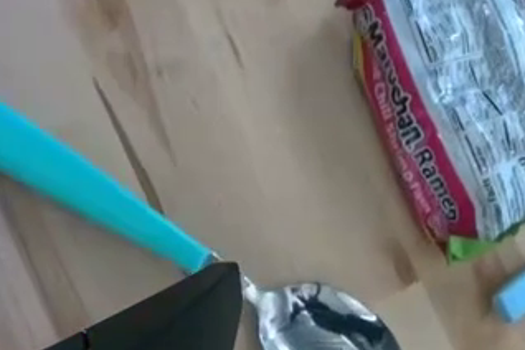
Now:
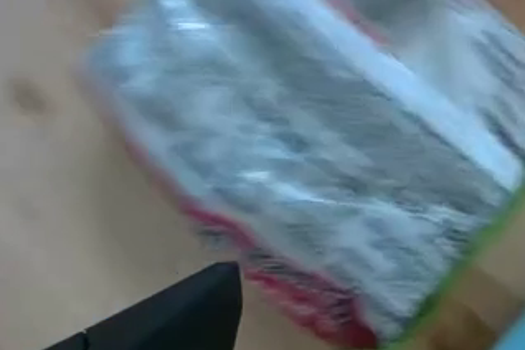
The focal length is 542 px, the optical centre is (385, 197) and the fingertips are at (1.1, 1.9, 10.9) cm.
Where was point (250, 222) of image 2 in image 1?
[449, 133]
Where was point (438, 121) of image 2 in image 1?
out of view
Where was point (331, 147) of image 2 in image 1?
[512, 120]
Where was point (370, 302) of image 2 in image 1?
[496, 211]
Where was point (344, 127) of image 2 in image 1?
[521, 113]
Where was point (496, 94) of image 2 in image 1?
out of view
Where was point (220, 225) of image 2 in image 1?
[427, 126]
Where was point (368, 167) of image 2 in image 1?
[522, 139]
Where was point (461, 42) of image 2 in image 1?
out of view
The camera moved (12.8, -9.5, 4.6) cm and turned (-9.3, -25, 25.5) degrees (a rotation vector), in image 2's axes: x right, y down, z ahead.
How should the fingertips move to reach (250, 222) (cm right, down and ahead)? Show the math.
In image 1: (449, 133)
Lens distortion: small
Without the rotation = (449, 133) rotated by (9.3, 25, -25.5) degrees = (654, -59)
Shift in x = 654 - 250 = 404 px
Pixels from centre = 654 - 385 = 269 px
Depth = (focal length · move right - pixels from centre · move ahead) / shift = (542 · 12.8 - 269 · 4.6) / 404 = (6937.6 - 1237.4) / 404 = 5700.2 / 404 = 14.1 cm
Right of the camera = (x - centre x) · depth / focal length = (250 - 385) · 14.1 / 542 = -3.5 cm
Down from the camera = (y - centre y) · depth / focal length = (222 - 197) · 14.1 / 542 = 0.7 cm
From the fingertips = (right, down, depth) - fingertips = (-3.5, 0.7, 14.1) - (1.1, 1.9, 10.9) = (-4.6, -1.2, 3.2) cm
Would the fingertips close on that exact spot? no
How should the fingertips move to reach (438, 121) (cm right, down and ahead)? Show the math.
In image 1: out of view, so can't triangulate
Depth ≈ 13.8 cm
Right of the camera = (x - centre x) · depth / focal length = (438 - 385) · 13.8 / 542 = 1.3 cm
Down from the camera = (y - centre y) · depth / focal length = (121 - 197) · 13.8 / 542 = -1.9 cm
From the fingertips = (right, down, depth) - fingertips = (1.3, -1.9, 13.8) - (1.1, 1.9, 10.9) = (0.2, -3.8, 2.9) cm
Would the fingertips close on that exact spot? no
